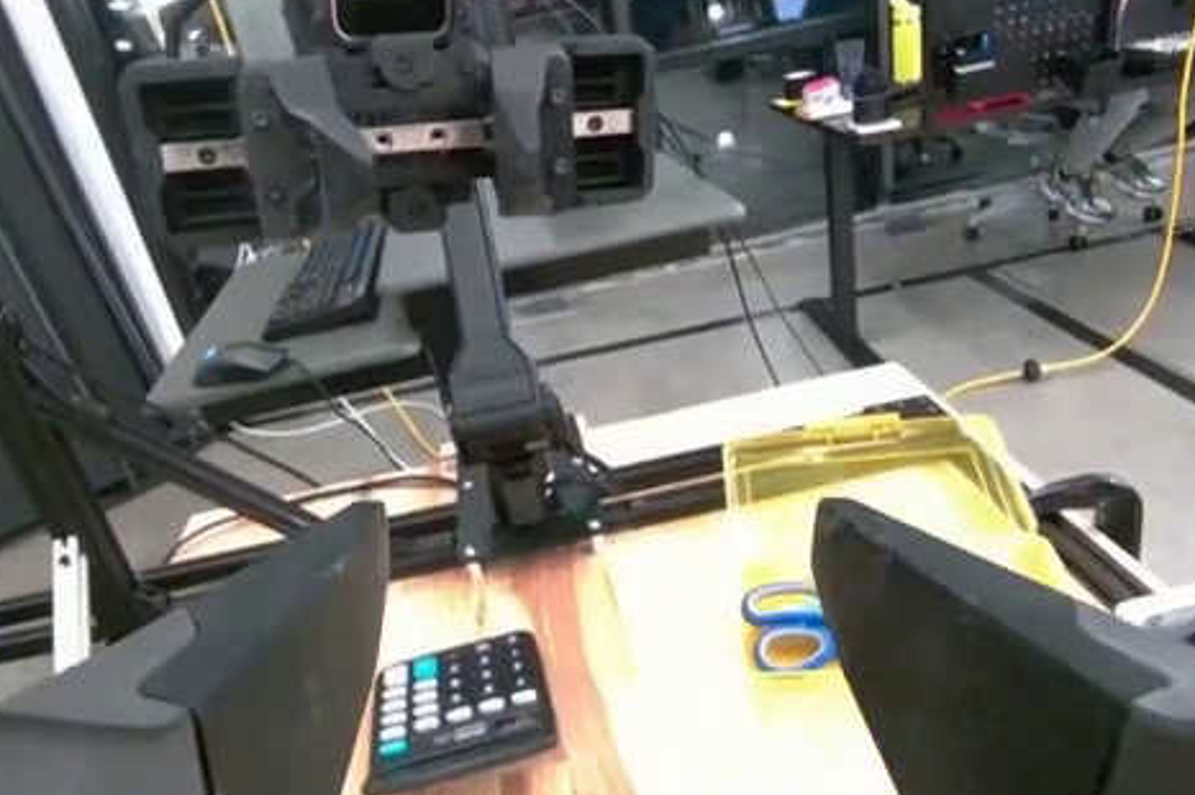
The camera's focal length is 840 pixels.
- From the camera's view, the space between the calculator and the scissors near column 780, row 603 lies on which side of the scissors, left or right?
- left
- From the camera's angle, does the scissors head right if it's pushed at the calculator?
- no
